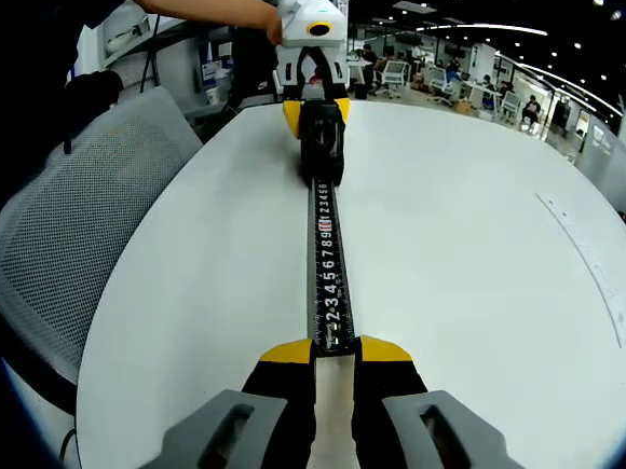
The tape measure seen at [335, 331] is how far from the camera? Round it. about 5 in
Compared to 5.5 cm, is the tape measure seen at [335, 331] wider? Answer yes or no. no
